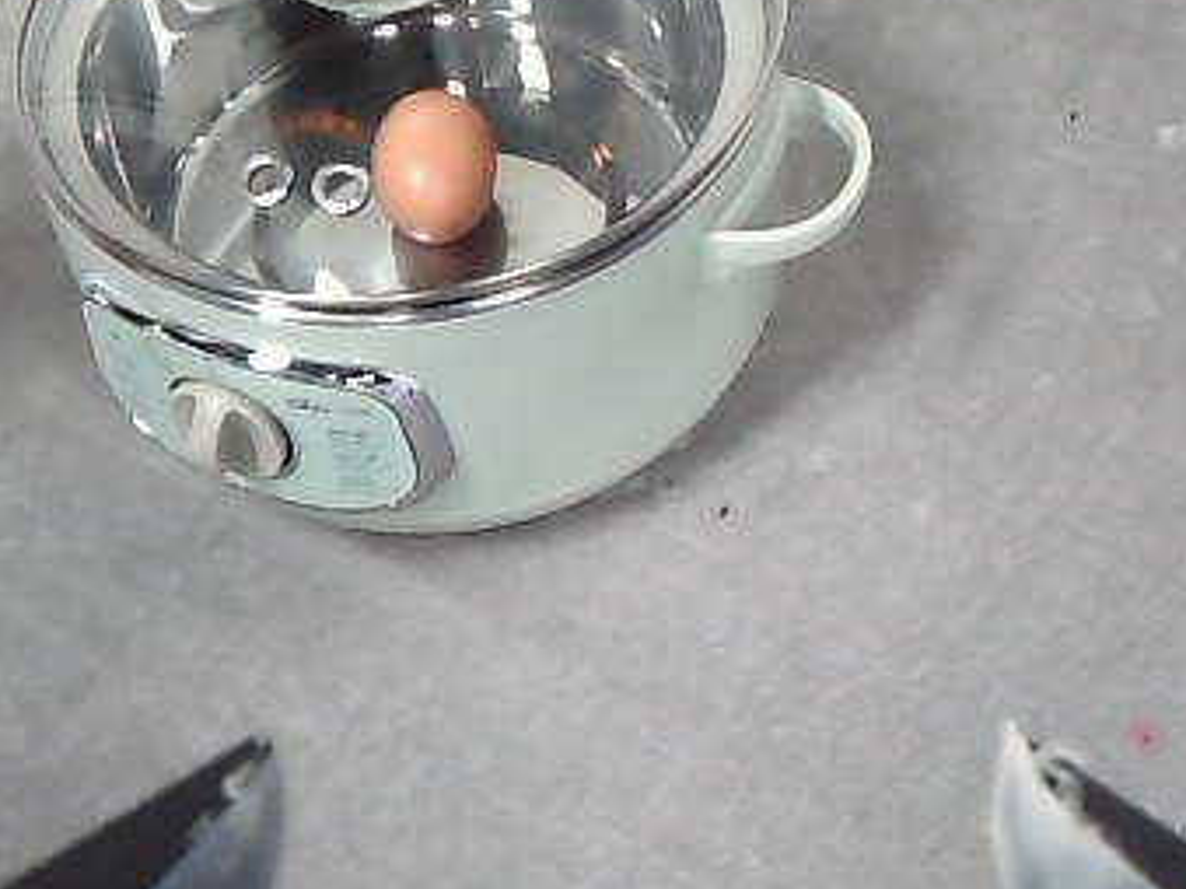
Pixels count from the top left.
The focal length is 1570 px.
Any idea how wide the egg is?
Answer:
~0.040 meters
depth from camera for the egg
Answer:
~0.516 meters
